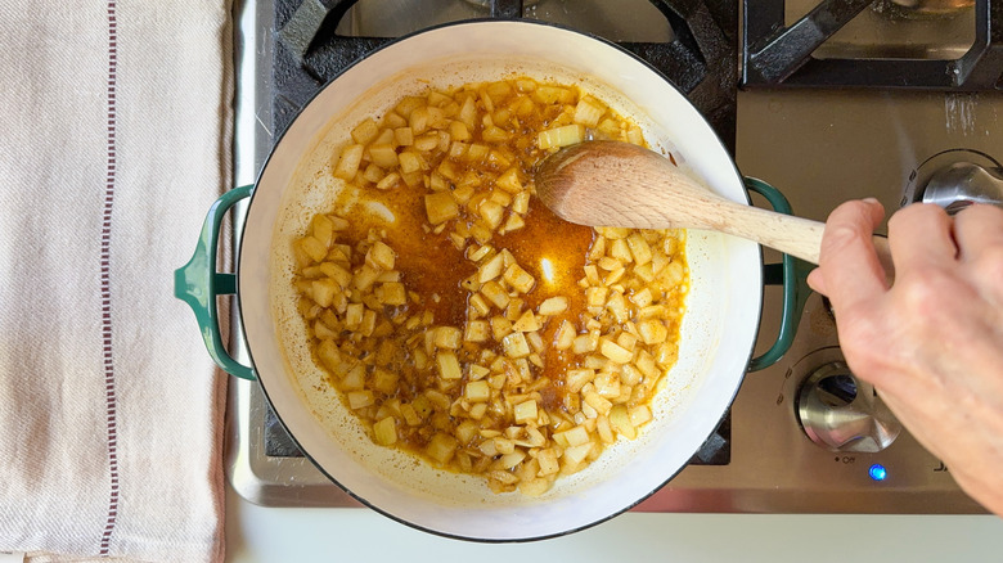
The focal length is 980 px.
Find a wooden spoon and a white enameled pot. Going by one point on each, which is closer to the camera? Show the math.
Wooden spoon: pixel (664, 198), depth: about 52.1 cm
White enameled pot: pixel (313, 190), depth: about 58.5 cm
Depths: 52.1 < 58.5
Closer: wooden spoon
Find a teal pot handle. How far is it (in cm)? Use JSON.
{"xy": [212, 283], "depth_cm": 51.5}
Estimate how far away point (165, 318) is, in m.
0.613
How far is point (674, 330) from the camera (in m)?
0.612
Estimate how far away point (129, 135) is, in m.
0.607
